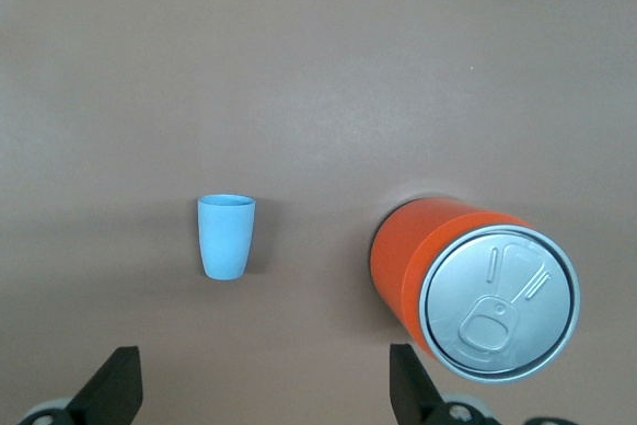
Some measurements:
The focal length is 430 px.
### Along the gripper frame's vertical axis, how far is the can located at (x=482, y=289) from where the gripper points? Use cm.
down: 6.4

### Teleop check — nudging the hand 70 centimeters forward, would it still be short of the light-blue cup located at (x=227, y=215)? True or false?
false

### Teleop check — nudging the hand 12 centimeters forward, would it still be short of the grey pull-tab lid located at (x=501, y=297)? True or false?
true

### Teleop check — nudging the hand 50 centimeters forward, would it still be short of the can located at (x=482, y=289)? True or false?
false

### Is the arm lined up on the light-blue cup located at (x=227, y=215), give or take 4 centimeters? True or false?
false

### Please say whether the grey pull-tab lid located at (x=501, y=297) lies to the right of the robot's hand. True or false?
true

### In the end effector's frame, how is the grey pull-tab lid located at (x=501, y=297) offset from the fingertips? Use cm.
right: 22.5, down: 7.2 and forward: 25.5

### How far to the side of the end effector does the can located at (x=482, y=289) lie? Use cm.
right: 20.4

